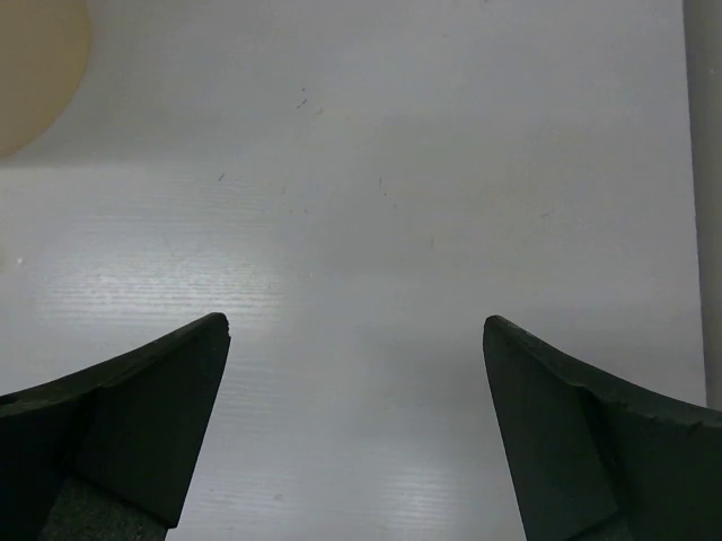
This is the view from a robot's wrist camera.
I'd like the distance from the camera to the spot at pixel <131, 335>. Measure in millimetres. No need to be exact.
307 millimeters
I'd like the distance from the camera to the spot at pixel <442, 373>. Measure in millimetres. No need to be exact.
308 millimeters
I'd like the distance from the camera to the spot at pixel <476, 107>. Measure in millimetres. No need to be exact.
328 millimeters
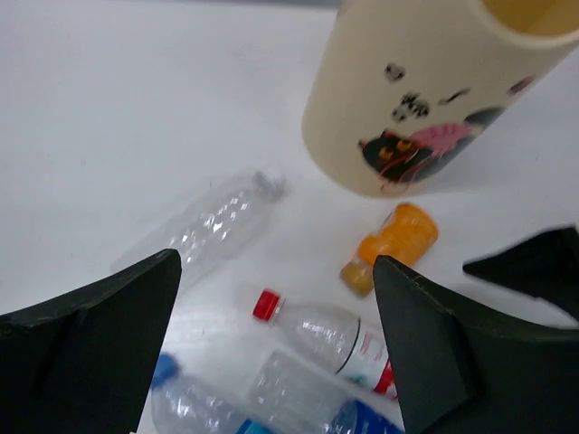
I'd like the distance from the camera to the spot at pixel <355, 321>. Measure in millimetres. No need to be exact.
358 millimeters
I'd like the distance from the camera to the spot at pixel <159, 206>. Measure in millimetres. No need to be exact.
422 millimeters
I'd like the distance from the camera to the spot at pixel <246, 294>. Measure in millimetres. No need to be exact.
402 millimeters
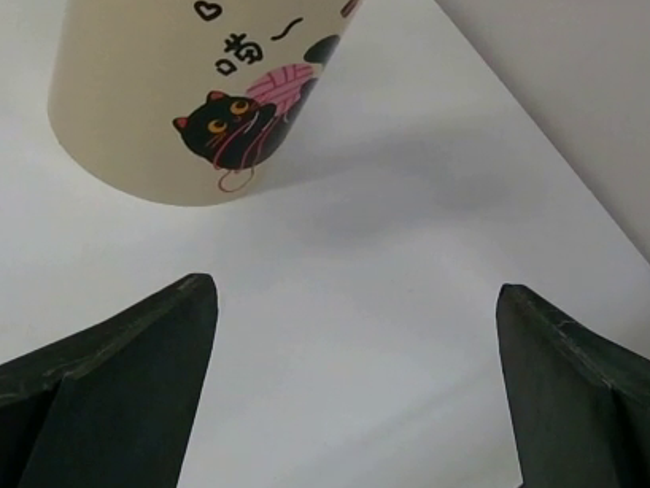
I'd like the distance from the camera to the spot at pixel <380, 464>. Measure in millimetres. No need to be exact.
483 millimeters
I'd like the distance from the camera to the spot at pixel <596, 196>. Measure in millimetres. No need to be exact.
886 millimeters
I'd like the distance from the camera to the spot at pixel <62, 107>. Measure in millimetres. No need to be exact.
513 millimeters
